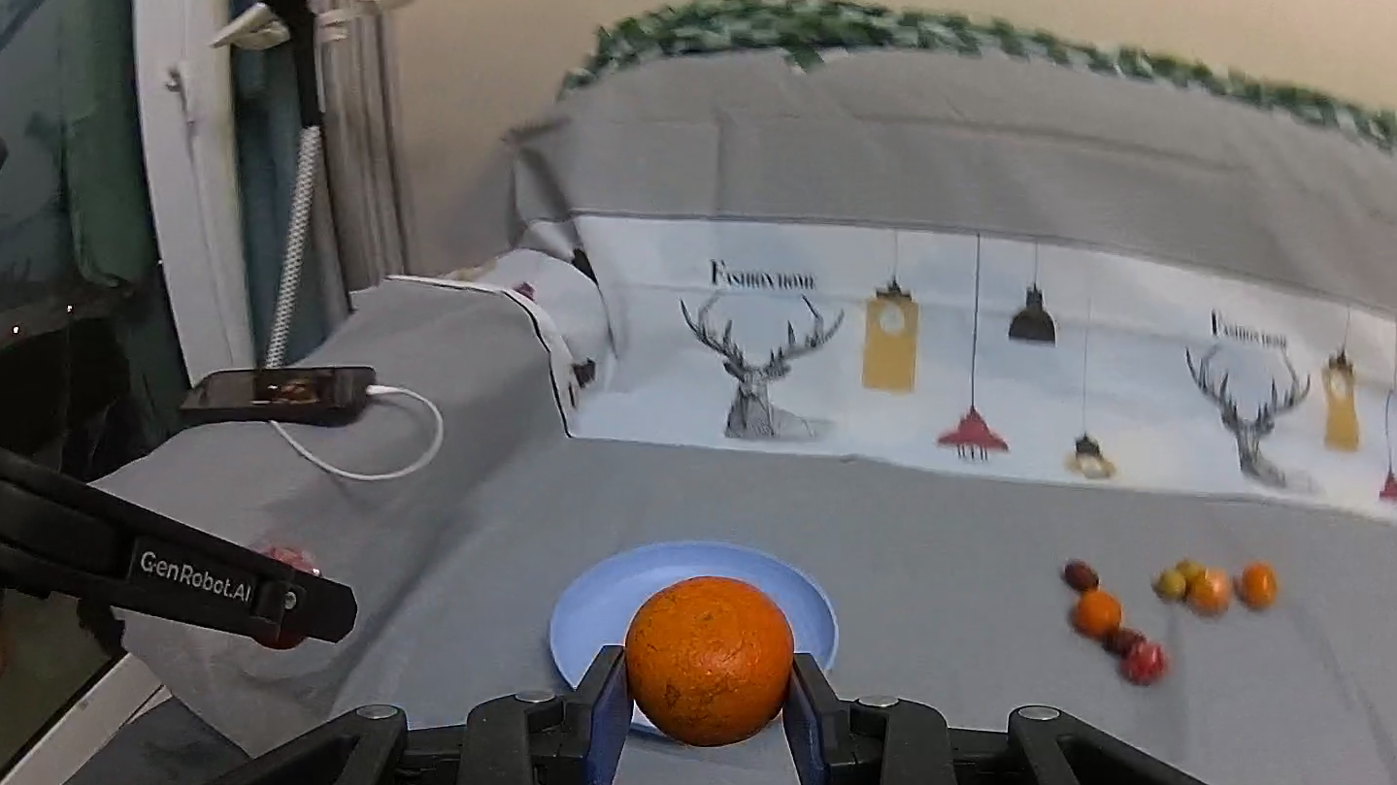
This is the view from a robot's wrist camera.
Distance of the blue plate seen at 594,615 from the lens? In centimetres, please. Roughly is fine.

53 cm

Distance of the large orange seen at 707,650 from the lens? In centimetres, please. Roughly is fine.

13 cm

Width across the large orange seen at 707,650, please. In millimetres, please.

30 mm

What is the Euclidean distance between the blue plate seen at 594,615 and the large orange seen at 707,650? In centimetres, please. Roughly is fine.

42 cm

